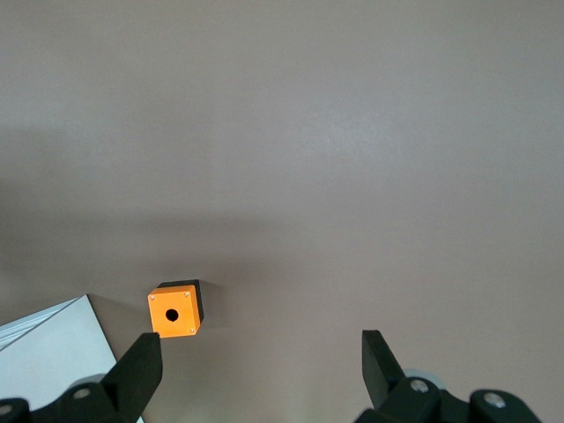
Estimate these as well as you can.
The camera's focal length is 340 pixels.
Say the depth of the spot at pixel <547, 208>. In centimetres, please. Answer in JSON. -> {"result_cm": 61.0}
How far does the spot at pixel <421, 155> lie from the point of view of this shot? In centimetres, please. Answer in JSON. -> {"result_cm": 59.7}
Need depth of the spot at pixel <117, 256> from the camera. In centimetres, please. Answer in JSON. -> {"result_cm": 62.2}
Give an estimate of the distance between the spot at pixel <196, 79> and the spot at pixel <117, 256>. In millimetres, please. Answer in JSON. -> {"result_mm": 347}
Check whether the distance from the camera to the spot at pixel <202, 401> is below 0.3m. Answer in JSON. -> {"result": false}
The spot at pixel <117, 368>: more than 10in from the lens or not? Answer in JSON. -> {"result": false}
